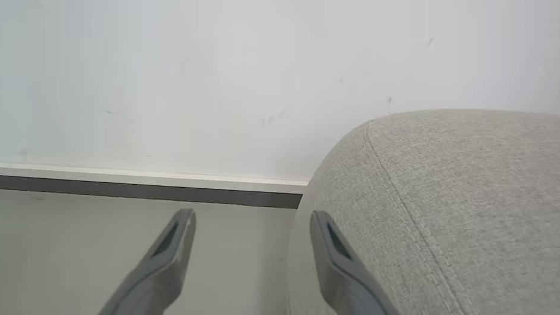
nearer the camera, the point at (212, 167) or the light-grey fabric sofa near (472, 230) - the light-grey fabric sofa near (472, 230)
straight-line distance the white wall near (173, 51) to the light-grey fabric sofa near (472, 230) - 18 in
range to the white wall near (173, 51) - 18 in
farther from lens, the point at (105, 274) or the point at (244, 139) - the point at (244, 139)
camera range to the point at (517, 64) - 20 in
distance the point at (517, 64) to the point at (212, 167) - 21 in
